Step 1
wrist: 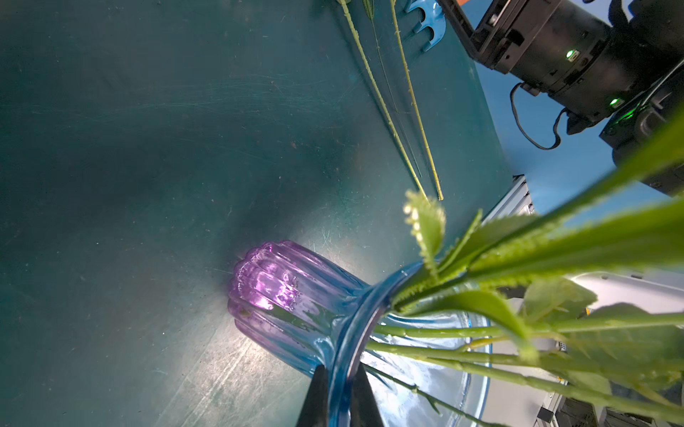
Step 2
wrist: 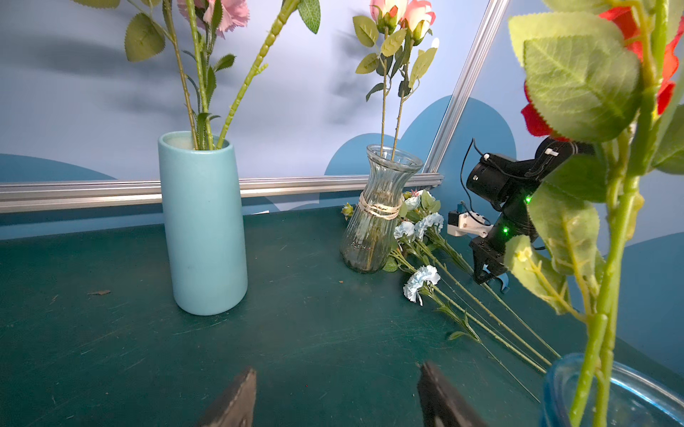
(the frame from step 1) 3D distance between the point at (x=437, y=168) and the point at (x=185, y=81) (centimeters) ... 39
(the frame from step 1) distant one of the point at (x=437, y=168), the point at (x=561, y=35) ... point at (x=437, y=168)
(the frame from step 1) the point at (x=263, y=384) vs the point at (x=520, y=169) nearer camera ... point at (x=263, y=384)
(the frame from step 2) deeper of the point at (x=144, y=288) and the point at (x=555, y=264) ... point at (x=144, y=288)
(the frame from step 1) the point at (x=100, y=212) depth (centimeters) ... 21
